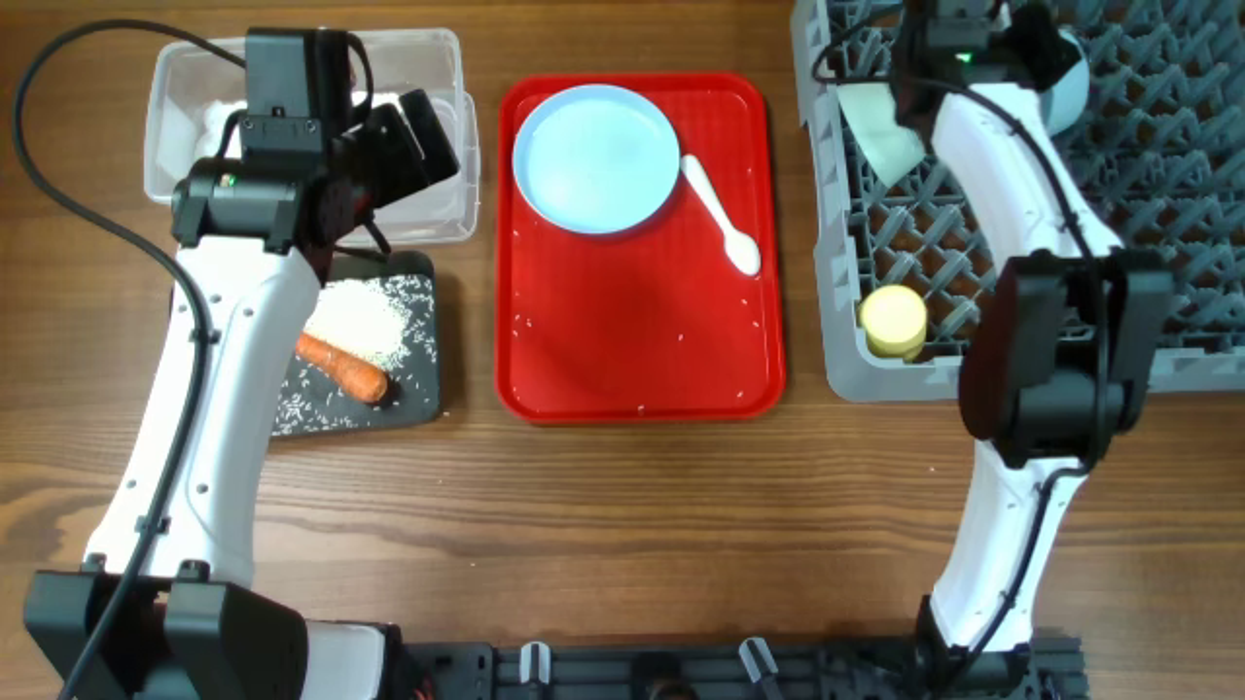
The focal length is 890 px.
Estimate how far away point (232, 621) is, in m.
0.392
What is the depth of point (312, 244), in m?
0.498
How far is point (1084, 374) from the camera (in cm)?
54.2
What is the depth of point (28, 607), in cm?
38.7
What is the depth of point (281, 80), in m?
0.517
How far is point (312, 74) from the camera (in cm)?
52.6
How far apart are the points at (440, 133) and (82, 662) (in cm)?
41.7
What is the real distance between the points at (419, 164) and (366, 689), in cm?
38.9
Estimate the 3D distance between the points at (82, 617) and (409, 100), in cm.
42.0
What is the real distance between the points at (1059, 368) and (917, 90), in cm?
24.3
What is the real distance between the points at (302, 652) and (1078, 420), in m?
0.473
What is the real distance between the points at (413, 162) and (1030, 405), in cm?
45.2
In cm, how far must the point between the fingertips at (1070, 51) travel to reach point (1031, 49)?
10.5
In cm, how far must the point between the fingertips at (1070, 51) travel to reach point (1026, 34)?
10.5
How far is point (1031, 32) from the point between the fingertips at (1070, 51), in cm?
10.7
